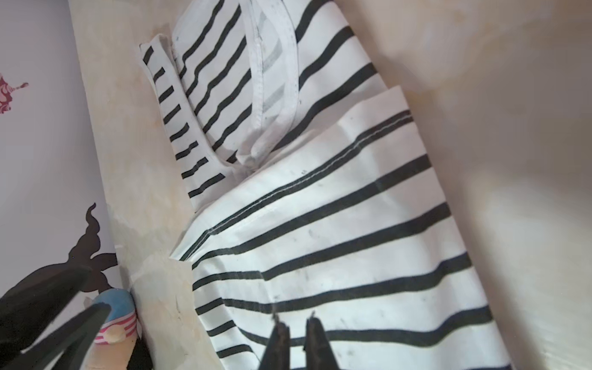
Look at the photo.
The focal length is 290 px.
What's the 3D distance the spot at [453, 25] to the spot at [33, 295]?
10.1 inches

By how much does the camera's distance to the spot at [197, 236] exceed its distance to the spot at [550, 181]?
5.3 inches

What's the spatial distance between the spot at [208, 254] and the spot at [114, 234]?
17.0 inches

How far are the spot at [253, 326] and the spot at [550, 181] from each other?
7.4 inches

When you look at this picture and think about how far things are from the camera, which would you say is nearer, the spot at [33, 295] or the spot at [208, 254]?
the spot at [33, 295]

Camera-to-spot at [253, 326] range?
8.3 inches

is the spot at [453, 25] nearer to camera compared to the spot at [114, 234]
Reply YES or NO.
YES

